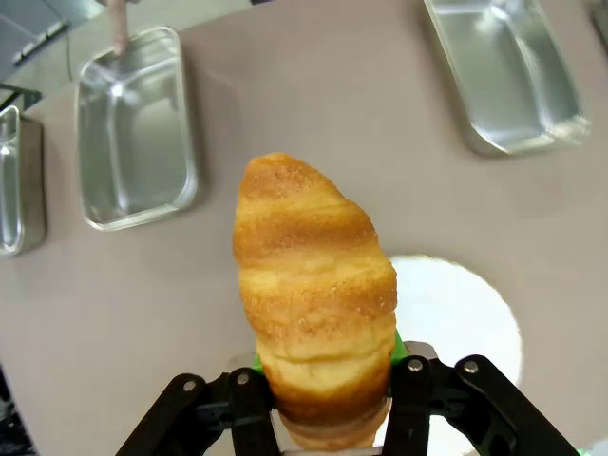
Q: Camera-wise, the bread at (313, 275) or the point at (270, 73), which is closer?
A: Closer: the bread at (313, 275)
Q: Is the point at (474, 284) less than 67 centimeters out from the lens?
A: yes
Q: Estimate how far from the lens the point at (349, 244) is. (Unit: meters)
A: It's 0.108 meters away.
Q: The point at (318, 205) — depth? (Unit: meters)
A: That's 0.108 meters.
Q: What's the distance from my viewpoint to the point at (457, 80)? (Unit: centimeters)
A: 24.7 centimeters or so.
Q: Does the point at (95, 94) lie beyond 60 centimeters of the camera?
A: no
